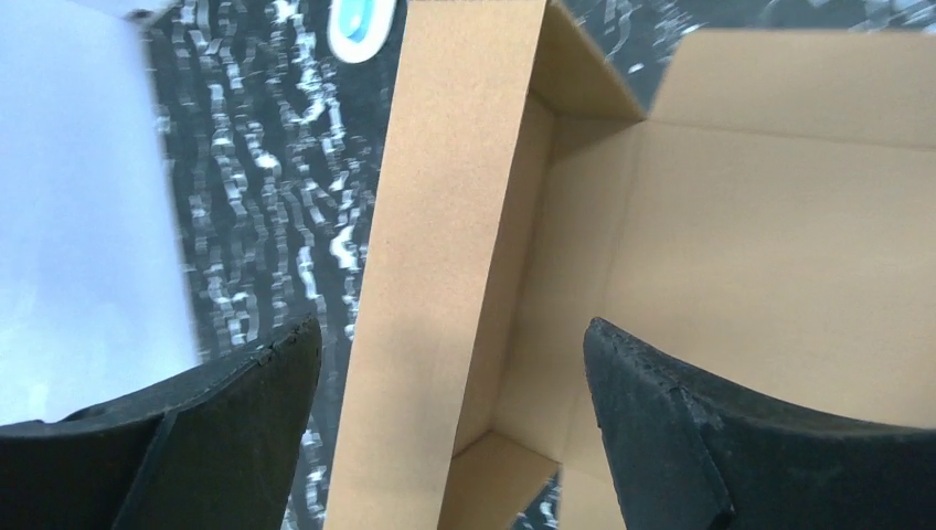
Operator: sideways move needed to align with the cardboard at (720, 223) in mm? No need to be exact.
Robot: right: 165 mm
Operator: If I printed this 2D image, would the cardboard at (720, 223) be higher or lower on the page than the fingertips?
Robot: higher
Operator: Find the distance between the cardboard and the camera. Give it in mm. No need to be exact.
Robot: 295 mm
